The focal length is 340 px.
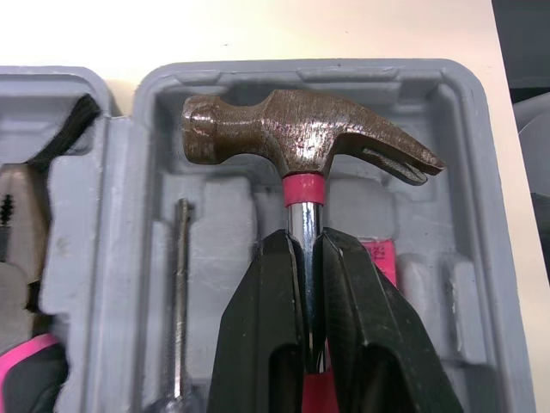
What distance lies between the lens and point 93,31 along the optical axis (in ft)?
0.467

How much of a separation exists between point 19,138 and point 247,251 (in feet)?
0.323

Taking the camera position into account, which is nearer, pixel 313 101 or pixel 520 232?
pixel 313 101

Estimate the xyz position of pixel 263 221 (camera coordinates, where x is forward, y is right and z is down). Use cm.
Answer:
(11.3, -0.4, 0.4)

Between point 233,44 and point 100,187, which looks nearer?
point 100,187

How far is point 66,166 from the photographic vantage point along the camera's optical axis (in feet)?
0.377

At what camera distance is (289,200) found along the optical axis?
98 millimetres

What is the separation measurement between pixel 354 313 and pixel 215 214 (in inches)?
2.46

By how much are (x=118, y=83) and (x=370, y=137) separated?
0.342ft

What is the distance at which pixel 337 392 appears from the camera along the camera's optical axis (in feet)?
0.231

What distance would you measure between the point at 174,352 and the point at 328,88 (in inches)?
3.96

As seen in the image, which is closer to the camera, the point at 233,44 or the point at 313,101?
the point at 313,101

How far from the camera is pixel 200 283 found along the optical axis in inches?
4.21

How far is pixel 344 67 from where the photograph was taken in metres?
0.115

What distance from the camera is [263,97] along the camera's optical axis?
121 mm

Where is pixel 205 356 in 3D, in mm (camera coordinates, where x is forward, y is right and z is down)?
(102, -21, 45)

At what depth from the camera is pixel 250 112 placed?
10.0cm

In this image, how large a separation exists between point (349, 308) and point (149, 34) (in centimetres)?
13.7

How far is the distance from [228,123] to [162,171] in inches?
1.30

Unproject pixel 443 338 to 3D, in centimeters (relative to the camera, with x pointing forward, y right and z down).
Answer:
(10.6, 5.2, 4.1)

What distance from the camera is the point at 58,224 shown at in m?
0.112
